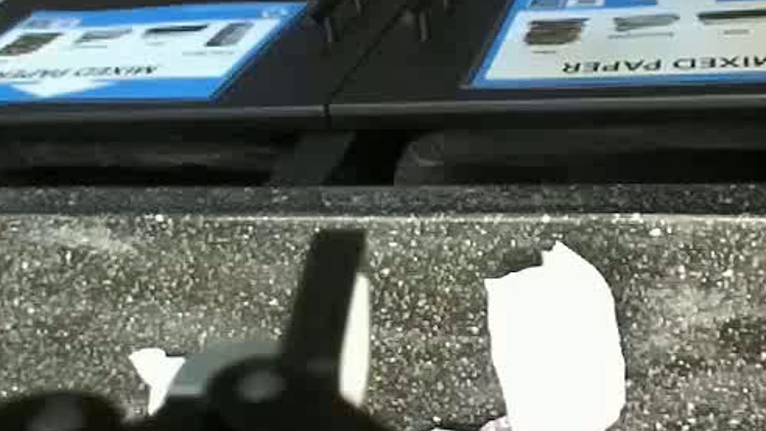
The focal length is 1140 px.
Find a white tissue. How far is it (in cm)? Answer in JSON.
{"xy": [550, 304], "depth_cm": 58.0}
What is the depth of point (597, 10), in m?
0.909
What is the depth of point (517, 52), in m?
0.841
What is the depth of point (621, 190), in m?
0.589
